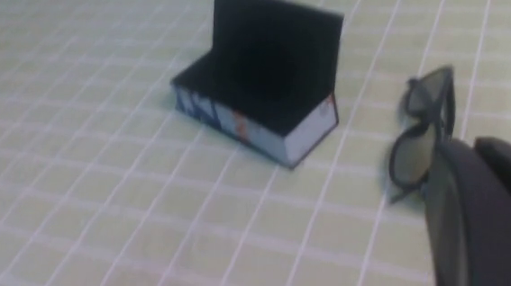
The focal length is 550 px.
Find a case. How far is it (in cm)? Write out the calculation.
Location: (261, 75)
Edge pixels: (238, 139), (298, 4)
Span in pixels = sqrt((298 - 238)**2 + (139 - 4)**2) = 148 px
Actual span ~ 14.0 cm
Distance = focal length * actual span / span in pixels = 550 * 14.0 / 148 = 52.0 cm
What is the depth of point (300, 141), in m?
0.47
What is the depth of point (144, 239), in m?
0.46
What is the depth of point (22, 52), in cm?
78.3
